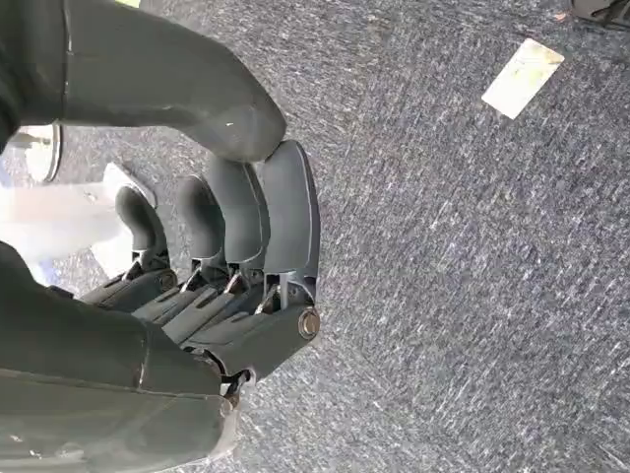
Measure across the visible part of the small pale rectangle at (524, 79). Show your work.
True size: about 5.4 cm
Opposite edges: (506, 65), (538, 90)
Size in pixels = sqrt((538 - 506)^2 + (90 - 65)^2) = 41 px
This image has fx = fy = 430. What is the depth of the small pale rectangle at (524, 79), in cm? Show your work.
Distance = focal length * true size / size in pixels = 430 * 5.4 / 41 = 56.6 cm
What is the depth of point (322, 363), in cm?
76.9
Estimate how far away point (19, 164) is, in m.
1.709
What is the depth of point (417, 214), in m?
0.646
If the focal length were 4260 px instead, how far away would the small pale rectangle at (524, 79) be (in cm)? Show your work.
Distance = focal length * true size / size in pixels = 4260 * 5.4 / 41 = 561.1 cm
